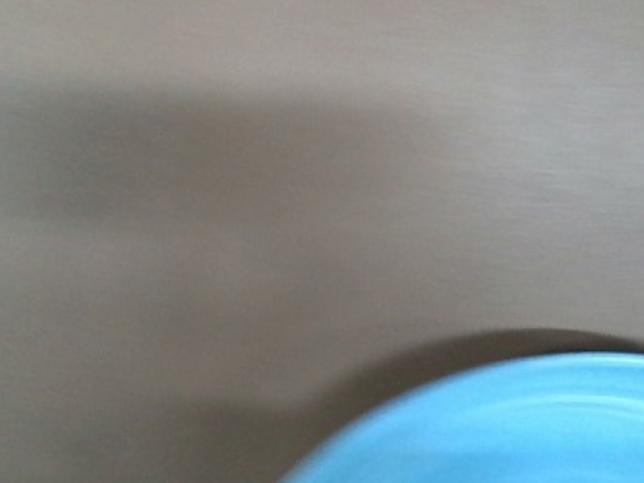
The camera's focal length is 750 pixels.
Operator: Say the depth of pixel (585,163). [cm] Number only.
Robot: 19.1
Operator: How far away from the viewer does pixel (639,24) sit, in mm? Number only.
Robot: 187
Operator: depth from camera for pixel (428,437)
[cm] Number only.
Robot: 19.0
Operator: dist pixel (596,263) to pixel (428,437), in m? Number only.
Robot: 0.064
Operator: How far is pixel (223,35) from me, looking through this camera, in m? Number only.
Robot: 0.195
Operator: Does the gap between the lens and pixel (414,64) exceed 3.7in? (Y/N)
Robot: Y
